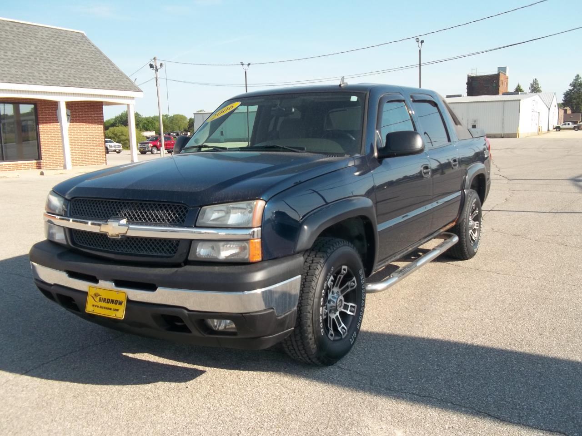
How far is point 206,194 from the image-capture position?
117 inches

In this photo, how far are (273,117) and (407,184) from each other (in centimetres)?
125

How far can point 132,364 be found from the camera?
11.9ft

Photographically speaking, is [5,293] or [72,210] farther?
[5,293]

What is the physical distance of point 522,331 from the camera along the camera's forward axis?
408cm

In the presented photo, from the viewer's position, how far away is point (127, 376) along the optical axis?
11.3 ft

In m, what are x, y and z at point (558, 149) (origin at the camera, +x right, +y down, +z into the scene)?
(15.87, -4.09, 31.88)

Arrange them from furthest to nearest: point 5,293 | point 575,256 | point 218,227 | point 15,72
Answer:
1. point 15,72
2. point 575,256
3. point 5,293
4. point 218,227

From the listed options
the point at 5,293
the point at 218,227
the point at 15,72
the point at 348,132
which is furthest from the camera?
the point at 15,72

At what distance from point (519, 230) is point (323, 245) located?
548 centimetres

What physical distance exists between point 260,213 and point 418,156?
7.33 feet

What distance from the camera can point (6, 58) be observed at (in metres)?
19.3

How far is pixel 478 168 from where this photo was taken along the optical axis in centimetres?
612

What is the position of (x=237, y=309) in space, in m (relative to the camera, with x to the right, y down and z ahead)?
(-0.28, 0.48, 2.80)

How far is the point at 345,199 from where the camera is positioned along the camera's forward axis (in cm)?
352

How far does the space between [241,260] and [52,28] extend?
78.1 ft

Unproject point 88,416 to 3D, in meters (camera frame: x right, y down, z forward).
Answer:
(-1.11, 1.09, 2.96)

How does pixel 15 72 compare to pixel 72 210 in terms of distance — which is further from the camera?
pixel 15 72

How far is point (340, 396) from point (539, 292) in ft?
9.10

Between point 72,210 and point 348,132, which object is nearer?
point 72,210

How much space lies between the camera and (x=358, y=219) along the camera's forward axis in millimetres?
3832

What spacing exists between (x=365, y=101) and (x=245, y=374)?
2277mm

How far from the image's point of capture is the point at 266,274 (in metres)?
2.84
